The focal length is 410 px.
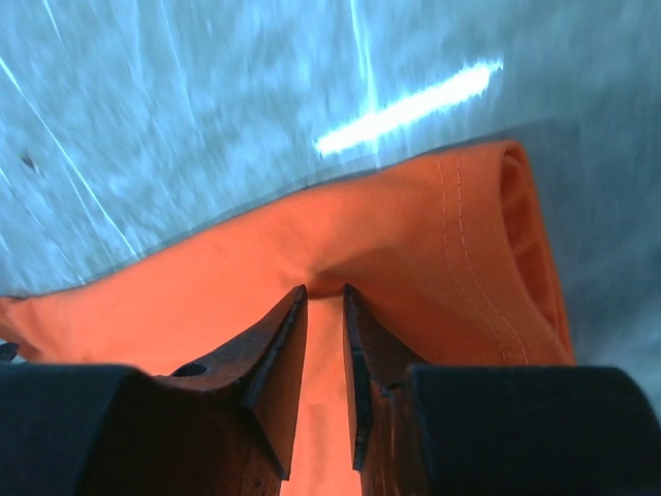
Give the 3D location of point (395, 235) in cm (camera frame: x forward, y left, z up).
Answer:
(12.2, -1.7, 0.3)

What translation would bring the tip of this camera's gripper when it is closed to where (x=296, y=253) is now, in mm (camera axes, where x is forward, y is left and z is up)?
(3, 10, 15)

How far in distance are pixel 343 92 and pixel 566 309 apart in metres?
0.087

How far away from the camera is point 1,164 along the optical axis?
0.902ft

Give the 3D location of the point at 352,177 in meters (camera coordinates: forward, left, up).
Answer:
(0.128, -0.004, 0.021)

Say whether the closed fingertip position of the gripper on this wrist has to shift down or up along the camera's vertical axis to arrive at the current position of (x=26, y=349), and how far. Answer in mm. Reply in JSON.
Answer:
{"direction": "down", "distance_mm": 88}

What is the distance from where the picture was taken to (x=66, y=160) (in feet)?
0.731

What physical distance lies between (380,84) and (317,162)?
34 millimetres

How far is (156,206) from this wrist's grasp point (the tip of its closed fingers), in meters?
0.102

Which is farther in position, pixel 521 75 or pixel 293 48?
pixel 293 48

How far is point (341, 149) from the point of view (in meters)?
0.125

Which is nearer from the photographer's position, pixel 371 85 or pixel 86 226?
pixel 371 85

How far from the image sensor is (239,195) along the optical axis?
6.30 inches

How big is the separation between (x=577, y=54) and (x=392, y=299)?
83 mm

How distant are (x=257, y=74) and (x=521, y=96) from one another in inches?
3.12

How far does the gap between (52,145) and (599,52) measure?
0.257m

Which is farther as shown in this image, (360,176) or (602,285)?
(360,176)

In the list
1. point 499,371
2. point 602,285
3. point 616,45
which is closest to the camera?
point 499,371

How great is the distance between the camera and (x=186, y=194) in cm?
17.8

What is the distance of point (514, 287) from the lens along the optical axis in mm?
110

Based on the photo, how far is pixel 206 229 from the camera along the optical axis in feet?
0.592

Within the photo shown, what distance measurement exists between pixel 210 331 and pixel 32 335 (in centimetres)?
29.9

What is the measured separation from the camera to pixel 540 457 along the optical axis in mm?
29

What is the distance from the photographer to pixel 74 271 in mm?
293

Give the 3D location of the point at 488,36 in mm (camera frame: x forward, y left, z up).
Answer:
(91, -34, 47)

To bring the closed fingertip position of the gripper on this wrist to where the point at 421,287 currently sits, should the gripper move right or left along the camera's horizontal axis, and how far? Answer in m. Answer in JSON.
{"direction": "right", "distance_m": 0.031}

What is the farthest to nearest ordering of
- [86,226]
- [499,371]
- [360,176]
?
[86,226], [360,176], [499,371]
